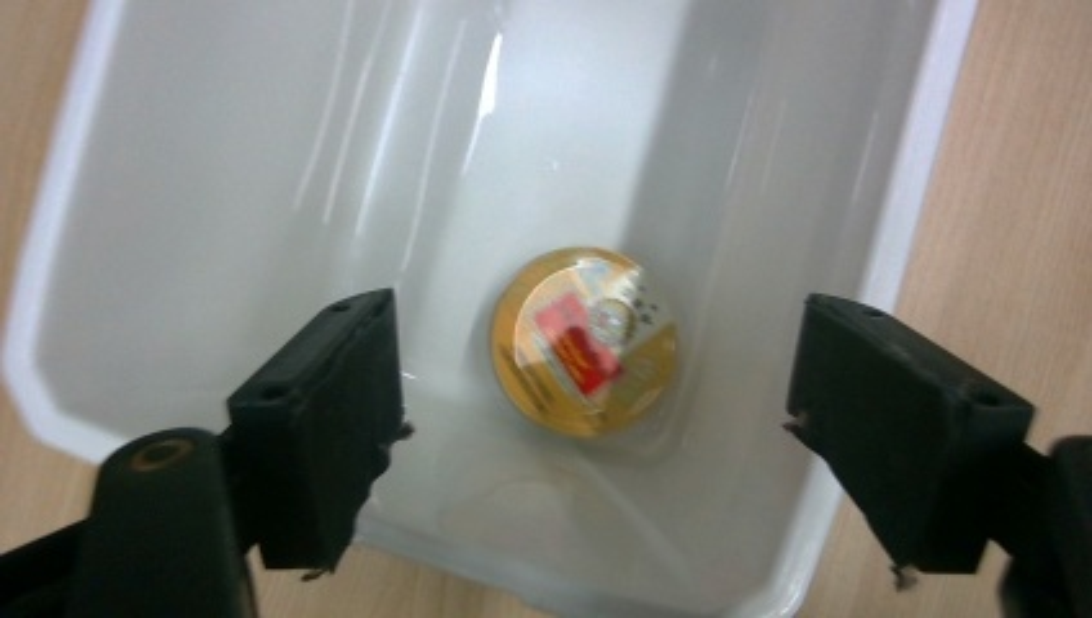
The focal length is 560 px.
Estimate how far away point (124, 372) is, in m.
0.142
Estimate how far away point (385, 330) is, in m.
0.092
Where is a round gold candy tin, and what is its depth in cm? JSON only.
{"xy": [585, 336], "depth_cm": 23.2}
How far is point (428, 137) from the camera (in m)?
0.246
